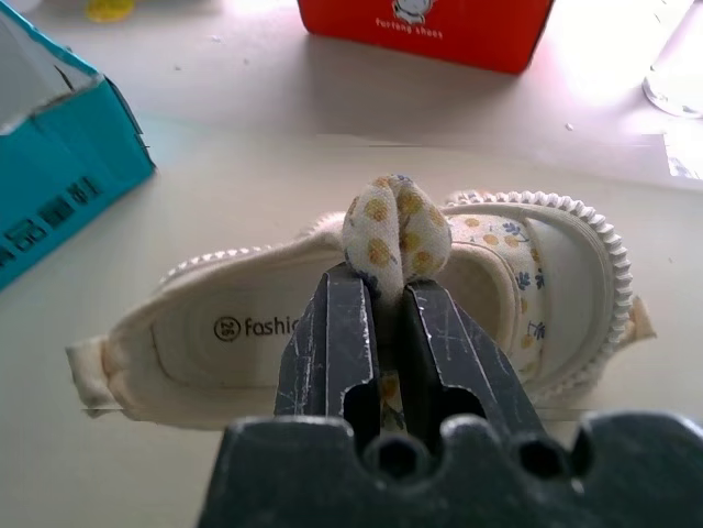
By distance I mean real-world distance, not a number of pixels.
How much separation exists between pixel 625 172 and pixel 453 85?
120 millimetres

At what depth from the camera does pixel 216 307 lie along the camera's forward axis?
0.136 metres

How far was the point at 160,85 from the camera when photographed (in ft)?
0.983

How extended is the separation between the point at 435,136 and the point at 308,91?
3.65 inches

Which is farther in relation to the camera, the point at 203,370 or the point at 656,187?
the point at 656,187

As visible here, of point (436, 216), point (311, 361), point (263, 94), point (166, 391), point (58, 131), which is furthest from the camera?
point (263, 94)

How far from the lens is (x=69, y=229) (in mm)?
240

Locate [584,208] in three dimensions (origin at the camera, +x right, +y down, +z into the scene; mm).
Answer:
(83, -19, 149)

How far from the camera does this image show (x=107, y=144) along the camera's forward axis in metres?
0.232

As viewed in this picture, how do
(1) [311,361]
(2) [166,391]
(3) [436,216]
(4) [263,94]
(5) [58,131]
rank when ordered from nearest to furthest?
(1) [311,361] < (3) [436,216] < (2) [166,391] < (5) [58,131] < (4) [263,94]

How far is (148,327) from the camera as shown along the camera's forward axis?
0.132 m

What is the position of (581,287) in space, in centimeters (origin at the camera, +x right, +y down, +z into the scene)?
(8.0, 0.8, 14.6)

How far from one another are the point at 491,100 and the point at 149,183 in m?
0.220

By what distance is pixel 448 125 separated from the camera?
10.76 inches

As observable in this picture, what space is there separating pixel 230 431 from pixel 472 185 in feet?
0.732

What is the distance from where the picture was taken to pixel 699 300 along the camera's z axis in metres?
0.218

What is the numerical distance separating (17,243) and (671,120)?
15.64 inches

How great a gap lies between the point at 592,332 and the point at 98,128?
24.6 centimetres

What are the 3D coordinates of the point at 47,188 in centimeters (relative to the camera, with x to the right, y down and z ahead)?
(-15.6, -3.9, 22.4)

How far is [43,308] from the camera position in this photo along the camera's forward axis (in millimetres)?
217

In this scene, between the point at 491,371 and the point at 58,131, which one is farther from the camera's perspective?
the point at 58,131

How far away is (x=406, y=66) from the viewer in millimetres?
297

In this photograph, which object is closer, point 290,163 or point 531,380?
point 531,380
